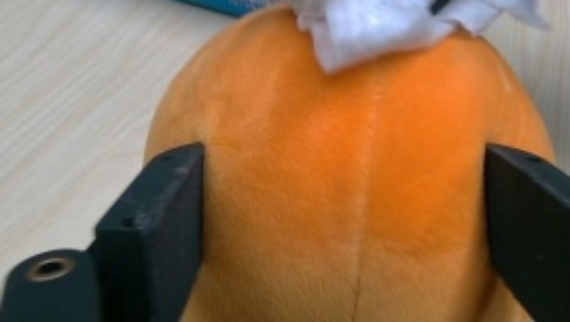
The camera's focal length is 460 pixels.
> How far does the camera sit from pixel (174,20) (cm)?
29.5
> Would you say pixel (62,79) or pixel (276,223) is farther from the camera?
pixel (62,79)
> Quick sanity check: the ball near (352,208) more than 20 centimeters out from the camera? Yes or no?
No.
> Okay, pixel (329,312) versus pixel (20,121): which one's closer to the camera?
pixel (329,312)
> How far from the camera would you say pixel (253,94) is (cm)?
9.3
